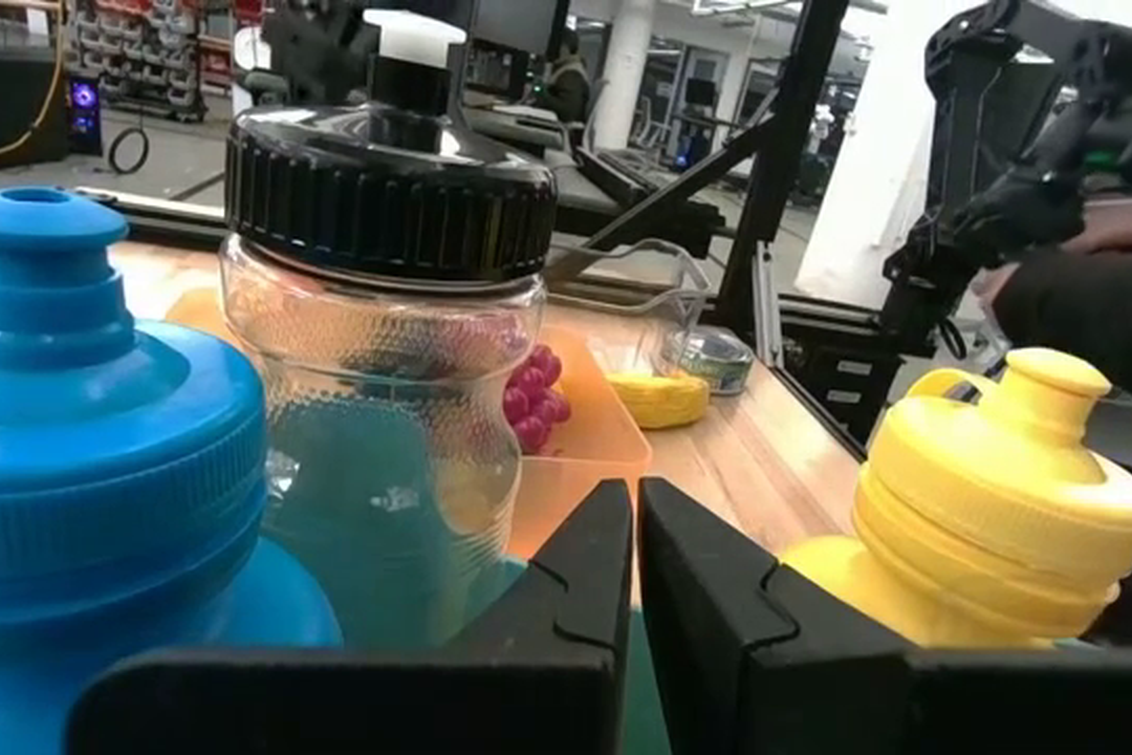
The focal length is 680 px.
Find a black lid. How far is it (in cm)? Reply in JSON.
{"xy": [374, 191], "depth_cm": 11.8}
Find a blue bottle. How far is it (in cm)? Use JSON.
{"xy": [86, 556], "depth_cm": 7.7}
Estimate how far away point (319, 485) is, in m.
0.14
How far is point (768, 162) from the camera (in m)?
0.74
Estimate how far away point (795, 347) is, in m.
0.81
